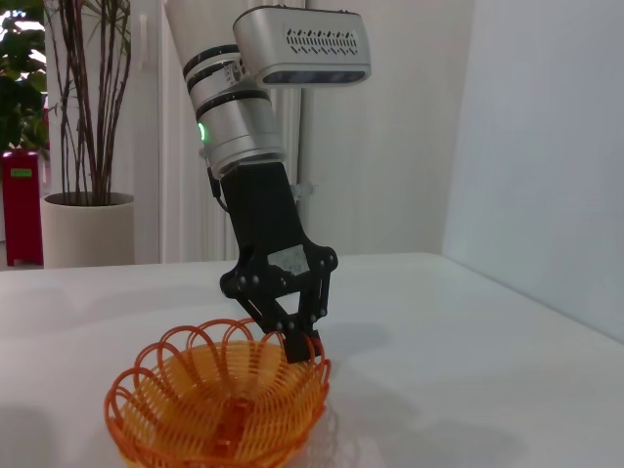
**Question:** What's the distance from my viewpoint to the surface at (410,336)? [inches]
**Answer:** around 21.6 in

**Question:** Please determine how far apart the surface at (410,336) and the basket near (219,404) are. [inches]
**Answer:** around 9.0 in

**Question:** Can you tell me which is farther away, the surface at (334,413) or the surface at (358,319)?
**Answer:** the surface at (358,319)

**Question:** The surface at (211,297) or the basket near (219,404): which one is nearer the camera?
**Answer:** the basket near (219,404)

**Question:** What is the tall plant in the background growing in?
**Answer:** A pale round pot

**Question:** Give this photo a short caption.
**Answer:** Robot arm at work on a white tabletop

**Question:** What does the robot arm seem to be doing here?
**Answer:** Gripping the rim of a basket

